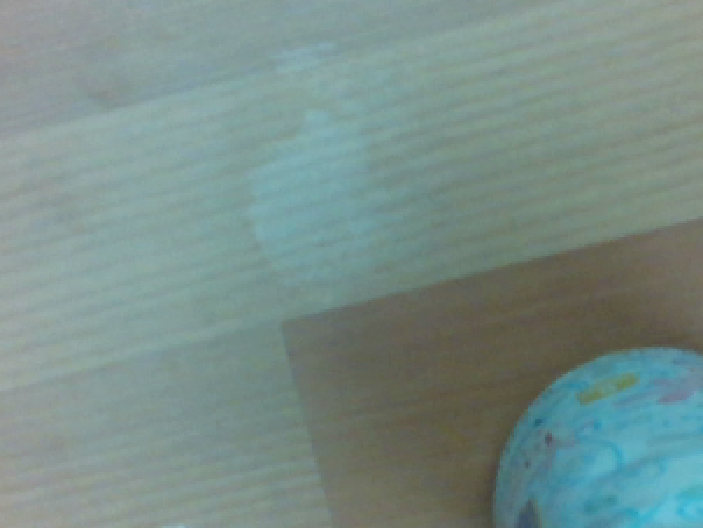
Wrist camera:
Is it the case that the point at column 292, row 140 is closer to the camera than the point at column 613, row 471? Yes or no?
Answer: no
the depth at the point at column 327, row 280 (centimetres)?
Answer: about 25.5 centimetres
Quick one: depth of the point at column 436, row 410 (centimetres)?
Answer: about 25.6 centimetres
Measure how far the point at column 201, row 261 and the point at column 292, row 140 are from each other. In centimetres, please.
Answer: about 2.7 centimetres
How far off is the point at column 192, row 301 from whoever took this picture (centimetres)?
Answer: about 25.6 centimetres
How much distance separates the camera from the point at column 201, row 261 (centimetres)?
Answer: about 25.5 centimetres
